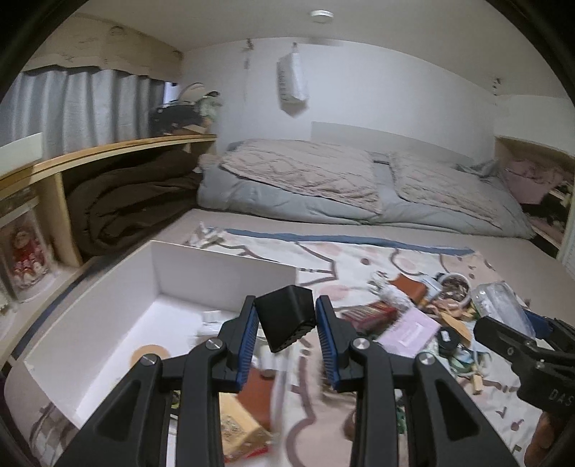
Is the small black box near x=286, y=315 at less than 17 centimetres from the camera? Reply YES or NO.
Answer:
YES.
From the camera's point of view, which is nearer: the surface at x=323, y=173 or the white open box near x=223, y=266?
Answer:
The white open box near x=223, y=266, I think.
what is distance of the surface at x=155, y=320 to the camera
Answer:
It's about 31.9 centimetres away.
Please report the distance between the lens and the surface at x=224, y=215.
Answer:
Somewhere near 83.3 centimetres.
